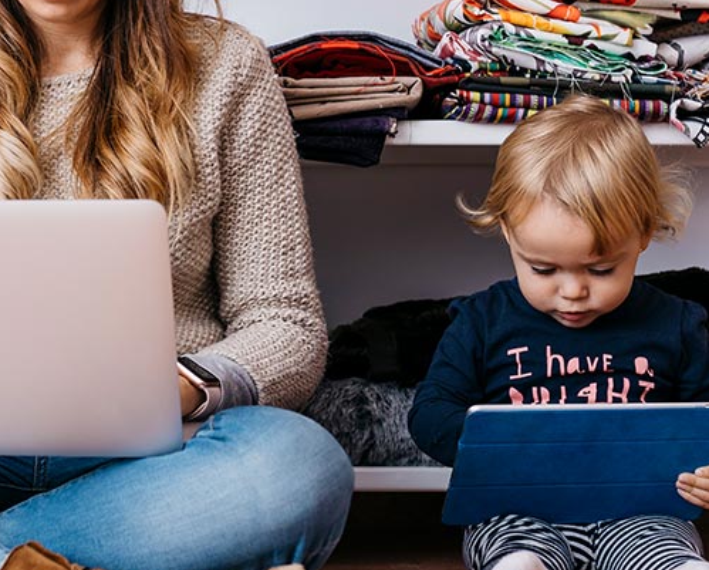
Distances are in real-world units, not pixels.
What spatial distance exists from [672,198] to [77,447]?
872mm

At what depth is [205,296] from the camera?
1.45 meters

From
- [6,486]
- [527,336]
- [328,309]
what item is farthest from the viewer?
[328,309]

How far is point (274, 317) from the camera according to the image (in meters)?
1.38

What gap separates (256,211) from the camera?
56.2 inches

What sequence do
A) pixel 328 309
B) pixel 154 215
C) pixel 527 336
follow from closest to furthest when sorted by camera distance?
pixel 154 215 → pixel 527 336 → pixel 328 309

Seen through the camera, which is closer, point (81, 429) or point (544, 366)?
point (81, 429)

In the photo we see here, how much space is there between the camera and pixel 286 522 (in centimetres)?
116

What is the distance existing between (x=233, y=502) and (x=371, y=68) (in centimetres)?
72

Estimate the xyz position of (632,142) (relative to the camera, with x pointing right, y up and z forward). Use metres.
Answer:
(0.30, 0.15, 1.45)

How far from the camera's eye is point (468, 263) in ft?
6.67

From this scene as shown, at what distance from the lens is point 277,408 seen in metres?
1.25

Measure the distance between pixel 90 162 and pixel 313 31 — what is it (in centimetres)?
71

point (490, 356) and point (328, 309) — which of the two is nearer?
point (490, 356)

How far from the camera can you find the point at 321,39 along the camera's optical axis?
5.56 ft

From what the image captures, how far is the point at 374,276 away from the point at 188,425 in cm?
82

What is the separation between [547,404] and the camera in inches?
52.6

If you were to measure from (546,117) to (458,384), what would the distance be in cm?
31

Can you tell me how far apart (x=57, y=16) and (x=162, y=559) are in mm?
583

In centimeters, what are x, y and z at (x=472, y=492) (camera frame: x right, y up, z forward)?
(12, -21, 140)

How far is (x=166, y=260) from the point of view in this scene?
100 centimetres

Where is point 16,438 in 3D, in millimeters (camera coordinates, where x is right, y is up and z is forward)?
(-268, -121, 1073)
